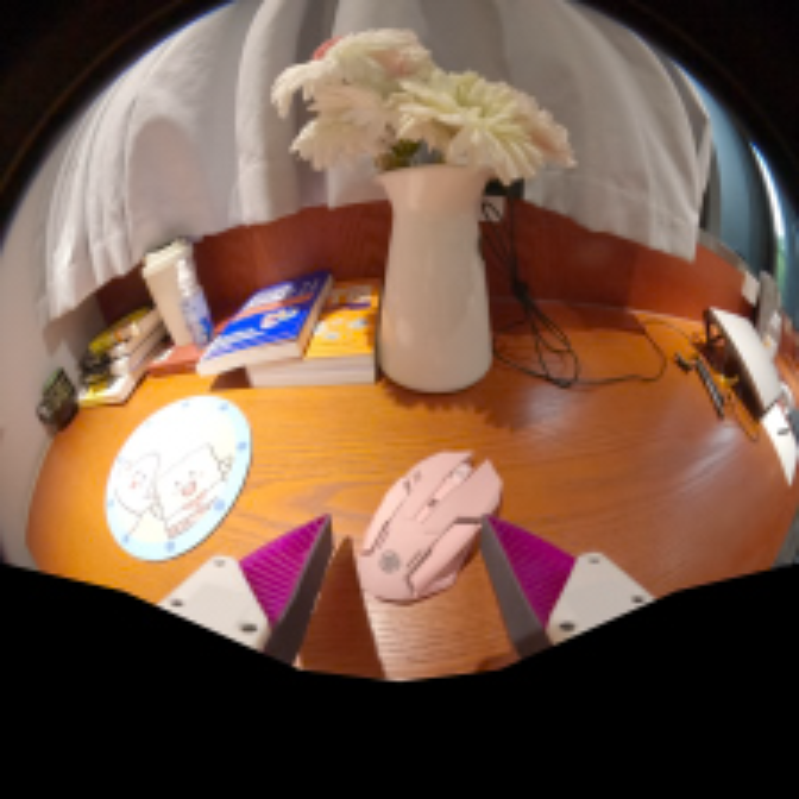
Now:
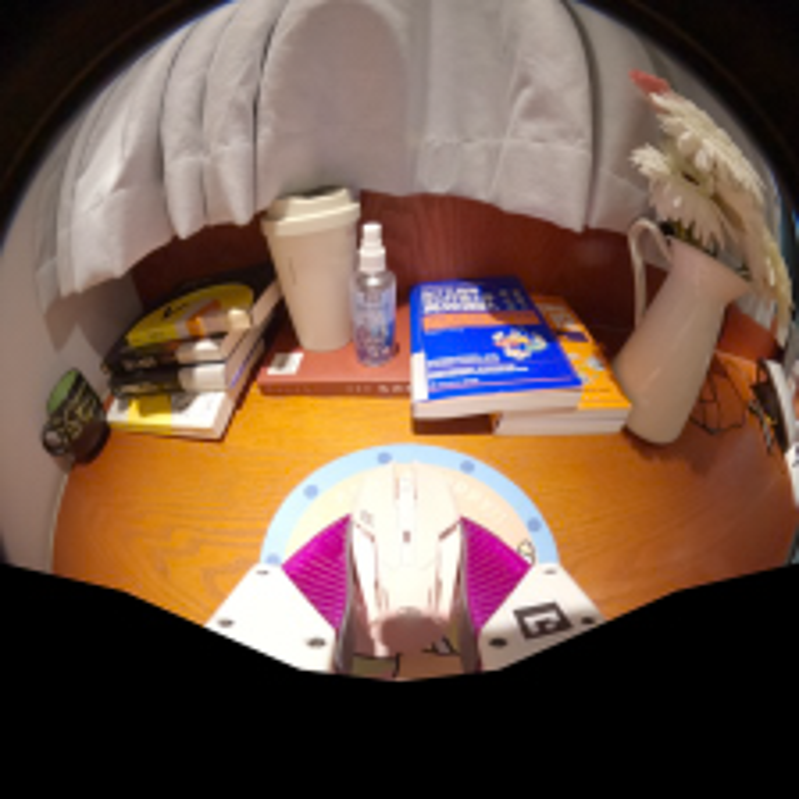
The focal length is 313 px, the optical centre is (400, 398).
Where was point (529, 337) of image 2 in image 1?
[289, 311]
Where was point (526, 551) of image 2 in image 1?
[226, 462]
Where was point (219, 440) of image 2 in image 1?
[123, 404]
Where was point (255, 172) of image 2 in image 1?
[126, 246]
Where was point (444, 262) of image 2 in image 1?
[272, 271]
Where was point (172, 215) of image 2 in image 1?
[95, 276]
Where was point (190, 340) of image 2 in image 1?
[116, 344]
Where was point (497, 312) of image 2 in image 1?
[287, 298]
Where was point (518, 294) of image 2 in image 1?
[317, 282]
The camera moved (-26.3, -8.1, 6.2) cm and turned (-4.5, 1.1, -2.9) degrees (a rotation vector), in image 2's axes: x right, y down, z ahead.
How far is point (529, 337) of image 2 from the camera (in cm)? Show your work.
In image 1: (289, 311)
Lens distortion: too large to triangulate
Estimated depth: about 28.4 cm
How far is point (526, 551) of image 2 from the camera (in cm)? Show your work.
In image 1: (226, 462)
Lens distortion: too large to triangulate
Estimated depth: about 19.8 cm
